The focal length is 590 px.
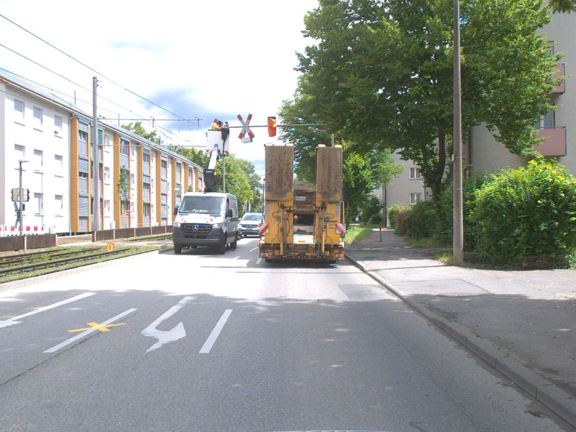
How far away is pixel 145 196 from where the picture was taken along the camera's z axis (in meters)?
60.0

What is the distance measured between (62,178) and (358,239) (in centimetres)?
2261

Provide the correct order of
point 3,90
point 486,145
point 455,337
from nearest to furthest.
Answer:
point 455,337 < point 486,145 < point 3,90

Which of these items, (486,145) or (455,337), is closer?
(455,337)

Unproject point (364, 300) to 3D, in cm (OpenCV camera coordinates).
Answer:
(140, 147, 1078)

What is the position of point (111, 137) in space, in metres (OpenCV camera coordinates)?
(-15.31, -6.55, 51.76)

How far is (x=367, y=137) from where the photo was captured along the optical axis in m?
23.3

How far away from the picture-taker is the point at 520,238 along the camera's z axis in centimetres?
1524

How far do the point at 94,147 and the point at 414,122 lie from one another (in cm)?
2902

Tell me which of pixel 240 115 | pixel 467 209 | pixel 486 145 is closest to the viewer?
pixel 467 209

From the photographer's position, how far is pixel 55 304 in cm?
1015

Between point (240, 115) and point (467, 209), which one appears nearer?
point (467, 209)

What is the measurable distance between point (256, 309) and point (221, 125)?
22.6 meters

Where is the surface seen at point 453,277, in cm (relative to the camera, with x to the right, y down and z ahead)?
(382, 135, 1349)

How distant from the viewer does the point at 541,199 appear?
15.2 meters

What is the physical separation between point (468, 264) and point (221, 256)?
9.13 metres

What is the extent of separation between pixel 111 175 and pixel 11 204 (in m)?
16.9

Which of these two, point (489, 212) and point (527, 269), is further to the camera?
point (489, 212)

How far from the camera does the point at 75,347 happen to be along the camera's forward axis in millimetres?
6904

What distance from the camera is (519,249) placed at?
51.2 ft

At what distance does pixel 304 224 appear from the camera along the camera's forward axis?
997 inches

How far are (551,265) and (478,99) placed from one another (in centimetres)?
929

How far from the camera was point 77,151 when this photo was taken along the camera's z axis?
4341cm
